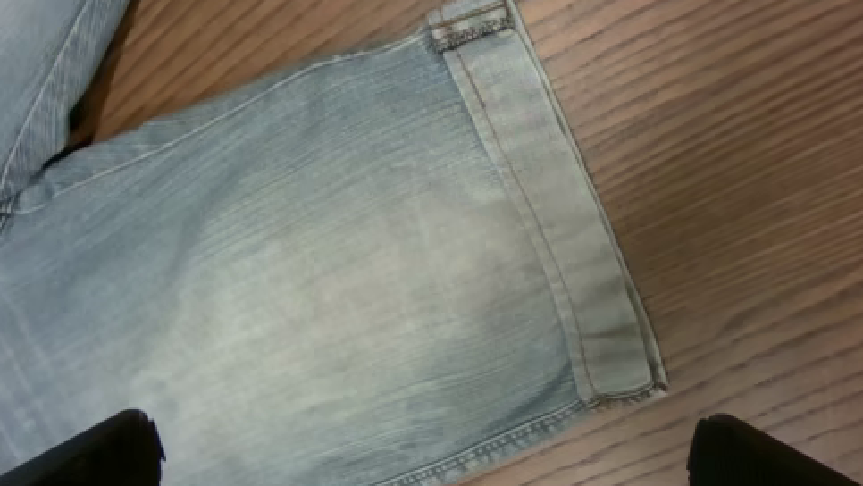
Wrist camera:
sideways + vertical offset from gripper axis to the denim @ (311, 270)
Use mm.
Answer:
left by 59, then down by 71
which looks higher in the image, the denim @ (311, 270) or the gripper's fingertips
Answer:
the denim @ (311, 270)
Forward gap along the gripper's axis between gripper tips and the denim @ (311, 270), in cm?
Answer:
19.0
